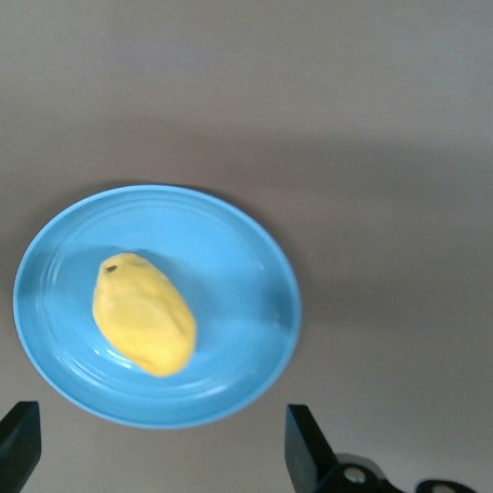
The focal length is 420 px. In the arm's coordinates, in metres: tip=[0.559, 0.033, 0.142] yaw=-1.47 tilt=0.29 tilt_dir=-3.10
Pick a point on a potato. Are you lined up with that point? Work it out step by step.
Potato: pixel (143, 314)
Spot straight below the gripper: (179, 270)
Offset right in the image ≈ -0.020 m
Offset up in the image ≈ -0.008 m
Image right, in the arm's axes = (cos(yaw), sin(yaw)) = (cos(-1.47), sin(-1.47)) = (0.101, -0.995)
Image up, in the arm's axes = (-sin(yaw), cos(yaw)) = (0.995, 0.101)
Move = offset right · image right + offset up · image up = -0.020 · (0.101, -0.995) + (-0.008) · (0.995, 0.101) = (-0.010, 0.019) m
New position = tip + move = (0.559, 0.033) + (-0.010, 0.019) = (0.549, 0.052) m
Length of the move = √((-0.010)² + 0.019²) = 0.021 m
Lined up (within 0.02 m)? 0.021 ≥ 0.02, so no
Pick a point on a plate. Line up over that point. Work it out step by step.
Plate: pixel (245, 281)
Spot straight below the gripper: (179, 270)
Offset right in the image ≈ 0.046 m
Offset up in the image ≈ -0.007 m
Image right, in the arm's axes = (cos(yaw), sin(yaw)) = (cos(-1.47), sin(-1.47)) = (0.101, -0.995)
Image up, in the arm's axes = (-sin(yaw), cos(yaw)) = (0.995, 0.101)
Move = offset right · image right + offset up · image up = 0.046 · (0.101, -0.995) + (-0.007) · (0.995, 0.101) = (-0.002, -0.046) m
New position = tip + move = (0.559, 0.033) + (-0.002, -0.046) = (0.557, -0.013) m
Length of the move = √((-0.002)² + (-0.046)²) = 0.046 m
Lined up to begin with (within 0.02 m)? 0.046 ≥ 0.02, so no
